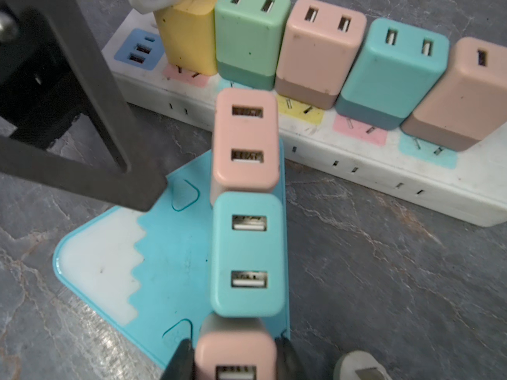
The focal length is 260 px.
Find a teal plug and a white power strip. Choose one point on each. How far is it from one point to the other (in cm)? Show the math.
Teal plug: pixel (400, 66), depth ≈ 13.4 cm
White power strip: pixel (474, 184), depth ≈ 15.5 cm
Gap across the image ≈ 8.1 cm
Depth gap = 15.5 - 13.4 = 2.1 cm
Total distance = sqrt(gap across the image^2 + depth gap^2) = sqrt(8.1^2 + 2.1^2) = 8.4 cm
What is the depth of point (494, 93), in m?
0.128
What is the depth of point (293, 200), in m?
0.186
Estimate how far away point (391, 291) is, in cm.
16.4
